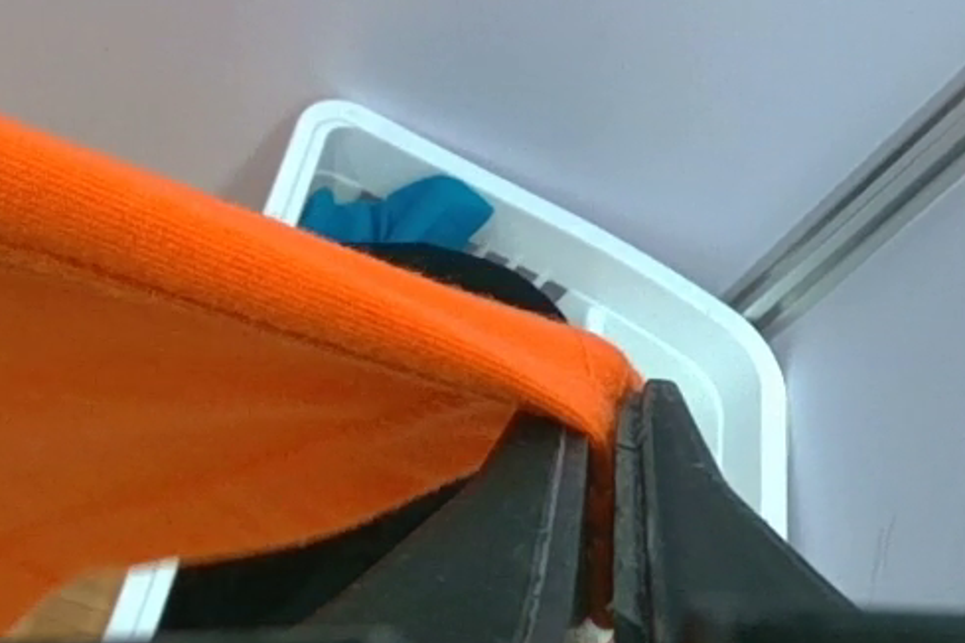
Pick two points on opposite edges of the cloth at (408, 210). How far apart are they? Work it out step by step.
True span ≈ 9.9 cm
Edge pixels: (305, 205), (490, 215)
Apparent span = √((490 − 305)² + (215 − 205)²) = 185 px
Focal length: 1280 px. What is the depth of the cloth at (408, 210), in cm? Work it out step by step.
Distance from the camera = focal length × true span ÷ apparent span = 1280 × 9.9 ÷ 185 = 68.5 cm
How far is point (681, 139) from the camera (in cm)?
70.0
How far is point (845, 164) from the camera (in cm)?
70.9
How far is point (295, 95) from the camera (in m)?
0.684
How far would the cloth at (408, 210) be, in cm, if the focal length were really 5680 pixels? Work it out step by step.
Distance from the camera = focal length × true span ÷ apparent span = 5680 × 9.9 ÷ 185 = 304.0 cm
